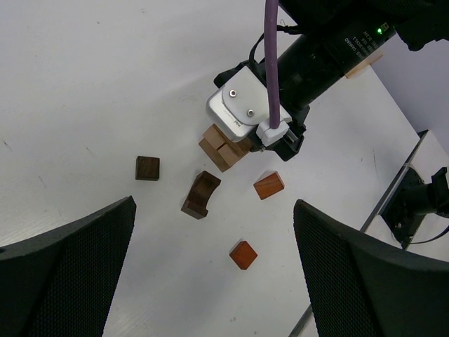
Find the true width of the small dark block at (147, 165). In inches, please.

1.2

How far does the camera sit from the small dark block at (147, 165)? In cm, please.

37.1

